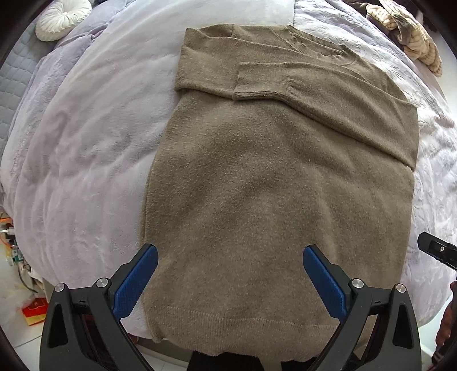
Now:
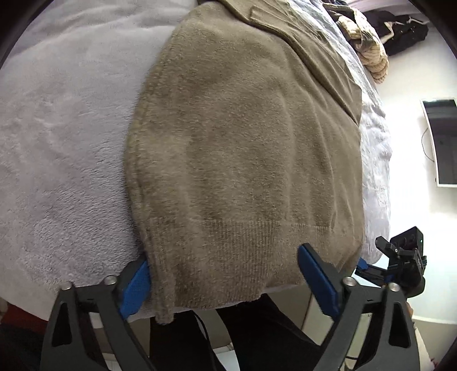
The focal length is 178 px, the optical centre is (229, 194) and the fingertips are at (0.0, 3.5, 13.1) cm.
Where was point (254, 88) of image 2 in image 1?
[226, 205]
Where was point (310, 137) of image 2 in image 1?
[306, 234]
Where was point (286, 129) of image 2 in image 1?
[259, 242]
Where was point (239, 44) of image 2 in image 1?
[210, 155]
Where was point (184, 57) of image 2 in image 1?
[158, 201]
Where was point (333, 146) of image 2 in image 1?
[353, 229]
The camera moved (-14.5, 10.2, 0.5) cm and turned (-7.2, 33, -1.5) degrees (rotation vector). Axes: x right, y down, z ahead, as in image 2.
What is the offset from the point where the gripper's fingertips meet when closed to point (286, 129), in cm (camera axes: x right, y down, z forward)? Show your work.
Match in image 1: (259, 242)
Lens distortion: small
Without the rotation = (259, 242) rotated by (7.2, -33, 1.5) degrees = (151, 220)
Disparity in x = 151 - 286 = -135 px
Pixels from centre = 151 - 229 = -78 px
Depth = (focal length × move right - pixels from centre × move ahead) / disparity = (178 × (-14.5) - (-78) × 0.5) / (-135) = (-2581 - (-39)) / (-135) = -2542 / (-135) = 18.8 cm
Right of the camera ≈ 6.5 cm
Down from the camera ≈ -7.5 cm
Offset = (right, down, depth) - fingertips = (6.5, -7.5, 18.8) - (0.0, 3.5, 13.1) = (6.5, -11.0, 5.7) cm
Between the fingers? no
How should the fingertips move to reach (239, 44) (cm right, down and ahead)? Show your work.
Match in image 1: (210, 155)
Lens distortion: large, but it mostly cancels out here
Without the rotation = (210, 155) rotated by (7.2, -33, 1.5) degrees = (82, 113)
Disparity in x = 82 - 239 = -157 px
Pixels from centre = 82 - 229 = -147 px
Depth = (focal length × move right - pixels from centre × move ahead) / disparity = (178 × (-14.5) - (-147) × 0.5) / (-157) = (-2581 - (-73.5)) / (-157) = -2507.5 / (-157) = 16.0 cm
Right of the camera ≈ 1.2 cm
Down from the camera ≈ -18.5 cm
Offset = (right, down, depth) - fingertips = (1.2, -18.5, 16.0) - (0.0, 3.5, 13.1) = (1.2, -22.0, 2.9) cm
Between the fingers? no
